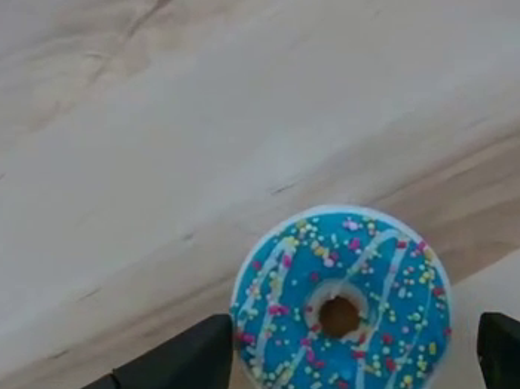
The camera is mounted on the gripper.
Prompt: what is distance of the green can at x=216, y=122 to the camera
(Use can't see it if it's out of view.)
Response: can't see it

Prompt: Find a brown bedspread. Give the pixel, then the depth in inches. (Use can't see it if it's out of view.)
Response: can't see it

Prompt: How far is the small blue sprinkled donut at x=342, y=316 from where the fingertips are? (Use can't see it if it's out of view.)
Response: Roughly 0.3 inches.

